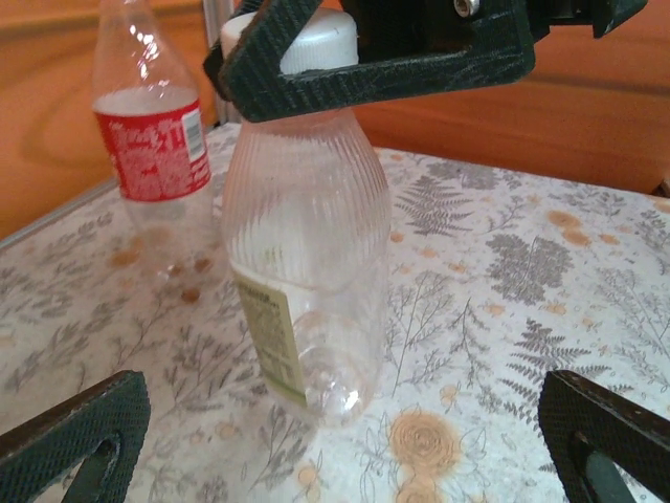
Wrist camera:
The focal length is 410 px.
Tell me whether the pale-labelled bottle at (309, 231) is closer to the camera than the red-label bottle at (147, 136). yes
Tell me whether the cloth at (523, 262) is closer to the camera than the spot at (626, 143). yes
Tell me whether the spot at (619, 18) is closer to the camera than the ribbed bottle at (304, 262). yes
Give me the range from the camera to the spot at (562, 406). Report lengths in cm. 8.4cm or so.
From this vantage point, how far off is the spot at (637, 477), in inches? That's 2.6in.
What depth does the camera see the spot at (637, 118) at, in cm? 57.0cm or so.
